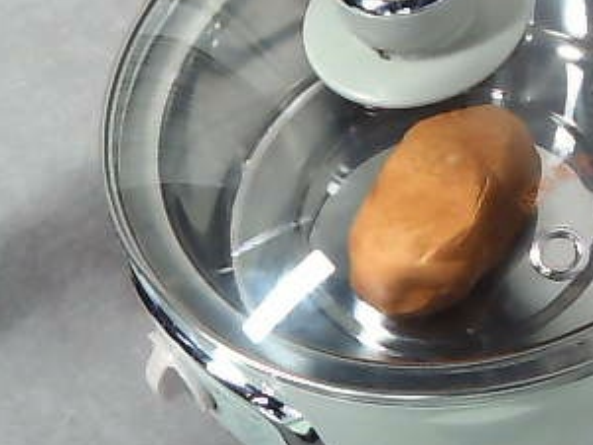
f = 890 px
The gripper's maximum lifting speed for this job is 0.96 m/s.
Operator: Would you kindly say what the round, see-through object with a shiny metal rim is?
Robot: A glass pot lid.
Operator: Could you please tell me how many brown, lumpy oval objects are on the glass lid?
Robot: There is one.
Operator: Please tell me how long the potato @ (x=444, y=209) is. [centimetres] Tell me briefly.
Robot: Estimated 9.0 cm.
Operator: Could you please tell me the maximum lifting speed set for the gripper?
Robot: The maximum lifting speed is set to 0.96 m/s.
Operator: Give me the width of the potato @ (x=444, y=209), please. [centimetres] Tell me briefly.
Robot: Best guess: 6.0 cm.
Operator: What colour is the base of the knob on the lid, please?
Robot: The base of the knob is pale green.
